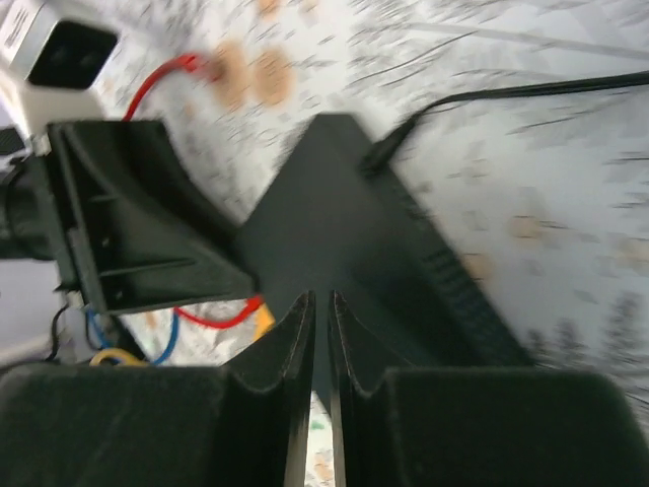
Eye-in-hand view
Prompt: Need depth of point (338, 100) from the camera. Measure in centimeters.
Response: 18.2cm

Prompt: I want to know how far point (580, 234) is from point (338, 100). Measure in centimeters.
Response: 11.3cm

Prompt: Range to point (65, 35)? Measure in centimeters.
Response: 18.9cm

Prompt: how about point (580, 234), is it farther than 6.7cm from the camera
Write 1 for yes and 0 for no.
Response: 1

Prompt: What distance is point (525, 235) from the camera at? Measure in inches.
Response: 5.4in

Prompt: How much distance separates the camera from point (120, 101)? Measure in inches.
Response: 13.9in

